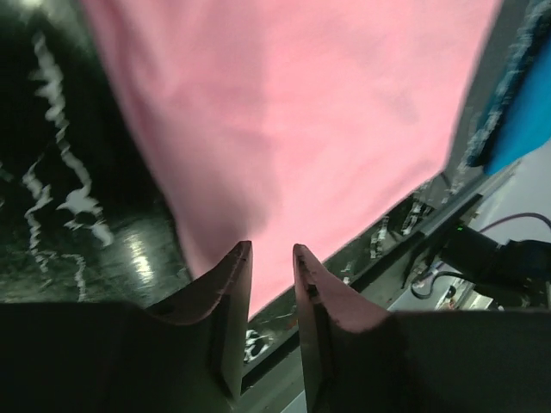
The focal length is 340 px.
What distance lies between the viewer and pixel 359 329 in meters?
0.041

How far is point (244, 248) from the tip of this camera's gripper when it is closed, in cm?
1.7

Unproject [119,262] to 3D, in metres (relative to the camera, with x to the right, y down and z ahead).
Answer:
(-0.063, 0.021, 0.134)

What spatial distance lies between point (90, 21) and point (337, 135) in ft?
0.385

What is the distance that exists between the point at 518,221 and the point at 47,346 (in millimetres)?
840

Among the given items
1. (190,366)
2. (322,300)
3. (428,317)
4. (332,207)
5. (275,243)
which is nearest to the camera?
(428,317)

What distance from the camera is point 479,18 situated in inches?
8.32

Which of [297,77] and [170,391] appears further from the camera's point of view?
[297,77]

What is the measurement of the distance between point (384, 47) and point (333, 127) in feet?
0.147

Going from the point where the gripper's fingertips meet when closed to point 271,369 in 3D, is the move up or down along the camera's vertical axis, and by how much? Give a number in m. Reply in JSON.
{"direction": "down", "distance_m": 0.127}

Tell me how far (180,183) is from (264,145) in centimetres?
3.8

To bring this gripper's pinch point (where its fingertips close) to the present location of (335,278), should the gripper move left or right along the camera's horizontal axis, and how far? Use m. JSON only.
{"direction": "right", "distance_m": 0.020}

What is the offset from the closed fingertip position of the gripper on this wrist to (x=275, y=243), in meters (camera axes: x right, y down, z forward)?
(0.001, -0.001, 0.035)

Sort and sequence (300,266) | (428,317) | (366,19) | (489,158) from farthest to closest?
(489,158) > (366,19) > (300,266) > (428,317)

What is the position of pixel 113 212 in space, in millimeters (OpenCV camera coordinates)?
(-60, 1, 122)

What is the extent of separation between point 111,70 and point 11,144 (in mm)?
34

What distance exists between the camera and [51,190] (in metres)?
0.103

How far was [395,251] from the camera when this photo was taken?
1.339 feet

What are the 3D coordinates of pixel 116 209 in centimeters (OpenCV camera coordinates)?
(-5.8, 0.0, 12.2)

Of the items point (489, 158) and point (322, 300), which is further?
point (489, 158)

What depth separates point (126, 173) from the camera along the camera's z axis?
4.62 inches

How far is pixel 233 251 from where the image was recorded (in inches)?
5.16

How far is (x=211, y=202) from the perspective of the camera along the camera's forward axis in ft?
0.458

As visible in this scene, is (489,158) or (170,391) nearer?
(170,391)

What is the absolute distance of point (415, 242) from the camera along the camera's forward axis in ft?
1.363

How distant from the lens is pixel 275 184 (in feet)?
0.519

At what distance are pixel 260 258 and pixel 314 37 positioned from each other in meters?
0.109
